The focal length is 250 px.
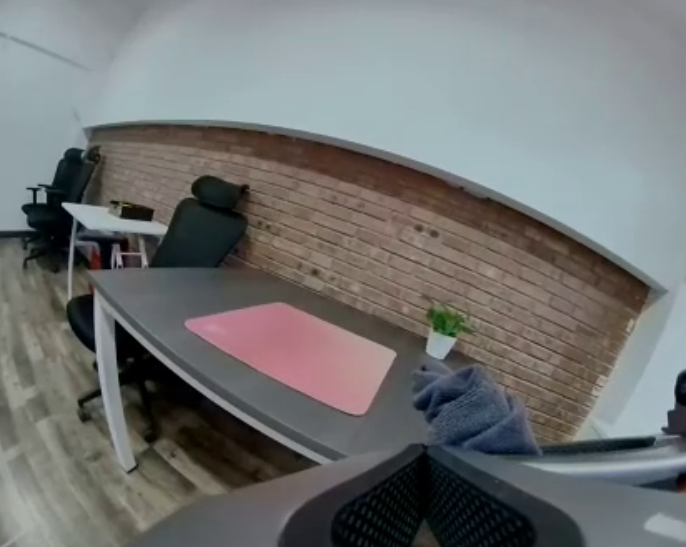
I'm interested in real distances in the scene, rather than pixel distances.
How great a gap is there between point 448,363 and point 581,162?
981mm

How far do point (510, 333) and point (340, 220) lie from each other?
930 millimetres

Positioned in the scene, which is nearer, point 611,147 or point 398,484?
point 398,484

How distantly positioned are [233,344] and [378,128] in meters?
0.965

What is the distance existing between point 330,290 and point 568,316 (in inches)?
43.58

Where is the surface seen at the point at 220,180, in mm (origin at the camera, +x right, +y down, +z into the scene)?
(-690, -524, 1425)

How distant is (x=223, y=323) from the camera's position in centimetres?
61.4

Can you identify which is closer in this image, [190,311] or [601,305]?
[190,311]

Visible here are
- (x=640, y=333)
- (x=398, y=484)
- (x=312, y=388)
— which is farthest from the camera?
(x=640, y=333)

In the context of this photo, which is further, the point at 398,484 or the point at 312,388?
the point at 312,388

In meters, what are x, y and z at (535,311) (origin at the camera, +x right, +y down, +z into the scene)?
(0.806, 0.137, 0.849)

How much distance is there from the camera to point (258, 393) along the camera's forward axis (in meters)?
0.404

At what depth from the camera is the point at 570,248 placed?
801 millimetres

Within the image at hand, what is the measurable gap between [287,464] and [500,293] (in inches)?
50.05

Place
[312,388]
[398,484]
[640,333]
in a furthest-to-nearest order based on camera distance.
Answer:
1. [640,333]
2. [312,388]
3. [398,484]

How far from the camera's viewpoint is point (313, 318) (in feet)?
2.805

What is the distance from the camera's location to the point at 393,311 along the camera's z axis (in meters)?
1.091

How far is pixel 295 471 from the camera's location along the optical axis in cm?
97.8

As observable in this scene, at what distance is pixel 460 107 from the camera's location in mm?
892

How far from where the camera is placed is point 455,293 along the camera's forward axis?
3.253 feet

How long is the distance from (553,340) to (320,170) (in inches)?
53.53

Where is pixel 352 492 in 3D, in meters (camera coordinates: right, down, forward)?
(-0.002, 0.065, 0.059)

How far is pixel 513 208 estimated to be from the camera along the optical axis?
2.994 feet
